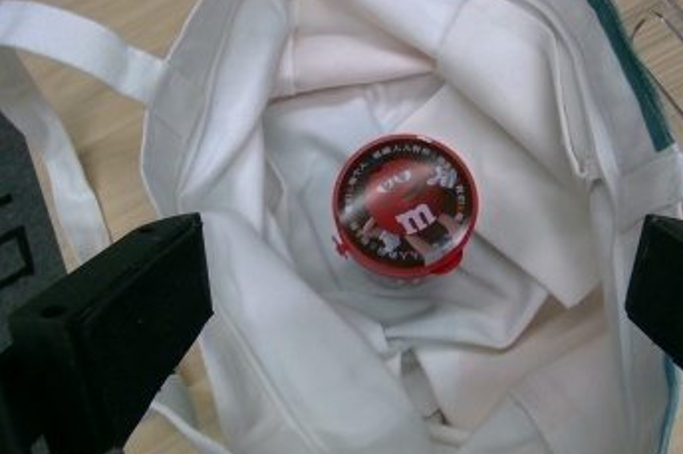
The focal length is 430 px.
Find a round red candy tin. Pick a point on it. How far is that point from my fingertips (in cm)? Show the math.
Where the fingertips would meet: at (425, 235), depth ≈ 11.2 cm
Round red candy tin: at (406, 195), depth ≈ 18.7 cm
Ahead = object depth - fingertip depth = 18.7 - 11.2 = 7.5 cm
Right of the fingertips ≈ -0.2 cm
Down from the fingertips ≈ -1.6 cm
Distance = √(ahead² + right² + down²) = √(7.5² + (-0.2)² + (-1.6)²) = 7.7 cm
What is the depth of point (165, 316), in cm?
7.6
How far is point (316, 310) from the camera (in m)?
0.198
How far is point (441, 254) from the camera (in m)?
0.184
